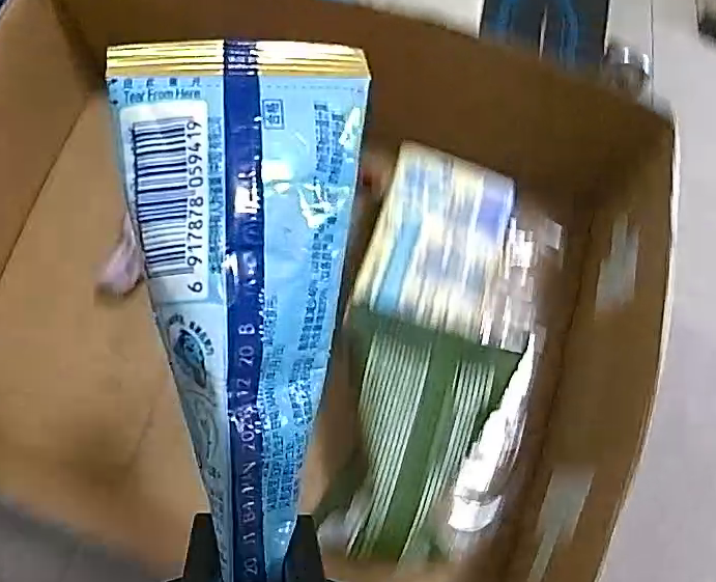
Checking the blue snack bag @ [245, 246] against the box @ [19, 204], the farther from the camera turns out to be the box.
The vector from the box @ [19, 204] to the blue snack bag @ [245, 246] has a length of 11.4 inches.
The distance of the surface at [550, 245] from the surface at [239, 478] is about 11.8 inches.
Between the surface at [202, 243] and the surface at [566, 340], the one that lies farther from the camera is the surface at [566, 340].
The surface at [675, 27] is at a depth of 53.3 inches.
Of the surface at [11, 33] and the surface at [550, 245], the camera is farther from the surface at [550, 245].
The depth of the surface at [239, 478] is 3.1 inches.
